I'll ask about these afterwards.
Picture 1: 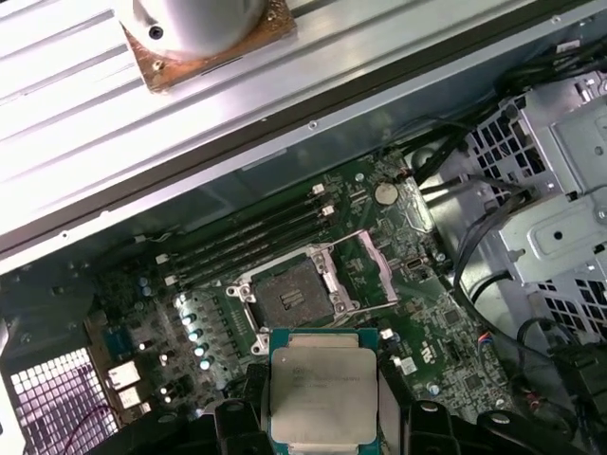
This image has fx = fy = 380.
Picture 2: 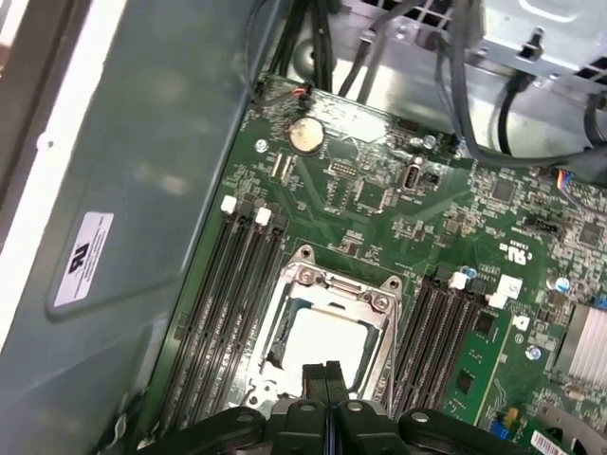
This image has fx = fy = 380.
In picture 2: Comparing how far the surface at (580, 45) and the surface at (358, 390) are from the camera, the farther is the surface at (358, 390).
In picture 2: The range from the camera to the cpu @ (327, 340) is 216 millimeters.
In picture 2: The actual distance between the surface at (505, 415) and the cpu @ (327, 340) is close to 116 millimeters.
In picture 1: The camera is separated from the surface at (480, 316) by 320 millimeters.
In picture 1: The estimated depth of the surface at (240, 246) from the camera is 335 millimeters.
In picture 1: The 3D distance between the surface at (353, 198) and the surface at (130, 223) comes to 185 millimeters.
